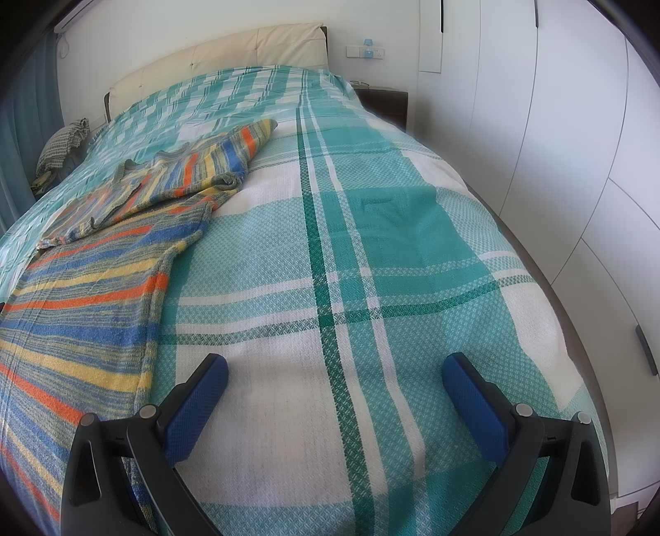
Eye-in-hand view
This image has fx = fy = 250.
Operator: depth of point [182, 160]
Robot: 262 millimeters
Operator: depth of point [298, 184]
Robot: 174 millimeters
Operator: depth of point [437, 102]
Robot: 1150 millimeters
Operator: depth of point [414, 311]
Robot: 100 millimeters
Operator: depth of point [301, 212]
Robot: 149 millimeters
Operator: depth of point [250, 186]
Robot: 185 millimeters
